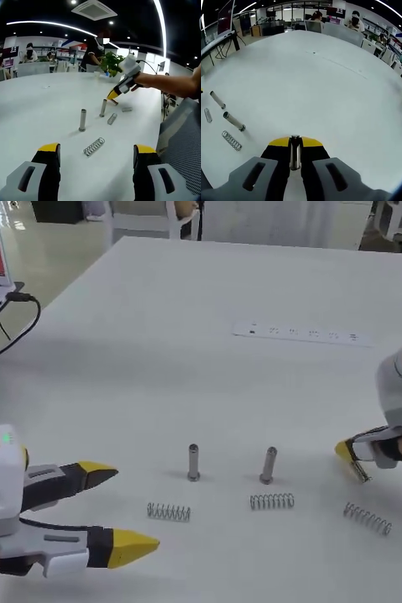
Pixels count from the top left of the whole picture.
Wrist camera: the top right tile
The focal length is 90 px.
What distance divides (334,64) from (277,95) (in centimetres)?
25.3

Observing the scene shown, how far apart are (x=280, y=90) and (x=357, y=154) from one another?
22.6cm

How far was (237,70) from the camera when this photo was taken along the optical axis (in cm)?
26.9

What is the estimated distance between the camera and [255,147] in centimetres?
12.6

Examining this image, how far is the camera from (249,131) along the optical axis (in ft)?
0.469

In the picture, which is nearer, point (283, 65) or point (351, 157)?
point (351, 157)

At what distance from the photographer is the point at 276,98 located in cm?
19.5

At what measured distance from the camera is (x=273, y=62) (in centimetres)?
29.4

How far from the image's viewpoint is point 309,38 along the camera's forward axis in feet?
1.796

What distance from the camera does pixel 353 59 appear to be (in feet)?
1.249

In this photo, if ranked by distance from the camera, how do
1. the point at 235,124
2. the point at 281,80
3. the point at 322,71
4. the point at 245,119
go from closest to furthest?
1. the point at 235,124
2. the point at 245,119
3. the point at 281,80
4. the point at 322,71

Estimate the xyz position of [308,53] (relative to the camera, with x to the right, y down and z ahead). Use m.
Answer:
(0.036, -0.204, 0.352)

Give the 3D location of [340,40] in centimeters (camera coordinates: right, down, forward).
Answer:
(39.5, -57.0, 65.3)

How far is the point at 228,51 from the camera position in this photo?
6.454ft

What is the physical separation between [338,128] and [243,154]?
186 millimetres

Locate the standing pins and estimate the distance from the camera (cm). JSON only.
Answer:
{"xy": [218, 99], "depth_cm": 14.2}

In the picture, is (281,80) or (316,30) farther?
(316,30)

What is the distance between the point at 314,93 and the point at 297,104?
0.172ft
